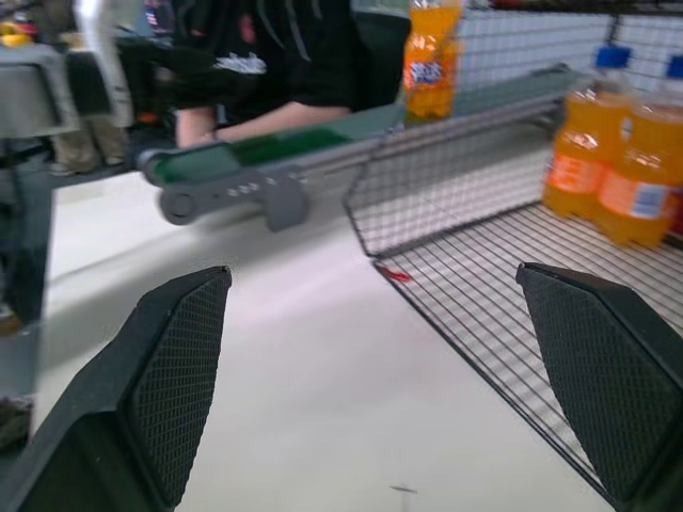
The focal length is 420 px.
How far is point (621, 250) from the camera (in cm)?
38.2
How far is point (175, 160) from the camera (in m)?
0.42
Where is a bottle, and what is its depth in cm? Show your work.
Position in the image: (432, 59)
Edge pixels: (403, 59), (454, 63)
Size in pixels = √((454 - 403)² + (63 - 59)²) = 51 px
True size ≈ 6.0 cm
Distance = focal length × true size / size in pixels = 420 × 6.0 / 51 = 49.4 cm
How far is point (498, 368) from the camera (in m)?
0.28
